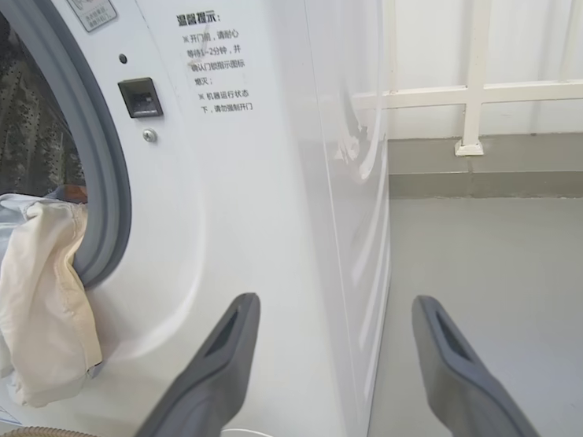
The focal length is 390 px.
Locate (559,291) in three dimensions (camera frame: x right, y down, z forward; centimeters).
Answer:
(45.5, 12.4, 60.3)

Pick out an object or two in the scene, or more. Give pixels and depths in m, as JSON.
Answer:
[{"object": "white railing", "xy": [473, 78], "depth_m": 0.844}]

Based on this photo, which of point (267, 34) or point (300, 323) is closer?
point (267, 34)

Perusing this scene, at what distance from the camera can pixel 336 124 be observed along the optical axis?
10.29 inches

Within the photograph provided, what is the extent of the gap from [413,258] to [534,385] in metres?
0.327

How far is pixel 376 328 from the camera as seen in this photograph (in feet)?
1.718

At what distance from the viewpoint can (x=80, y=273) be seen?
33.5cm

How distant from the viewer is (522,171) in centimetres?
83.3

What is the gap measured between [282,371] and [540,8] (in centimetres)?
90.8

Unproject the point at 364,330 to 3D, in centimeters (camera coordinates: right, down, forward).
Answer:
(7.9, 12.1, 40.4)

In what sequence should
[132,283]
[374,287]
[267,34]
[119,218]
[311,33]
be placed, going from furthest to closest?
[374,287]
[132,283]
[119,218]
[311,33]
[267,34]

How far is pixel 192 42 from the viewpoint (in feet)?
0.607

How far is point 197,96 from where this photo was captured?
0.651 feet

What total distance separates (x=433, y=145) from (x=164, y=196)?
0.916m

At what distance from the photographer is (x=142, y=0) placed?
0.182m

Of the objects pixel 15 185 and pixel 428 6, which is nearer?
pixel 15 185

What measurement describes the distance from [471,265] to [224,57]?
2.168 feet

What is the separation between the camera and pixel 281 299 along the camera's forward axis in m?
0.260
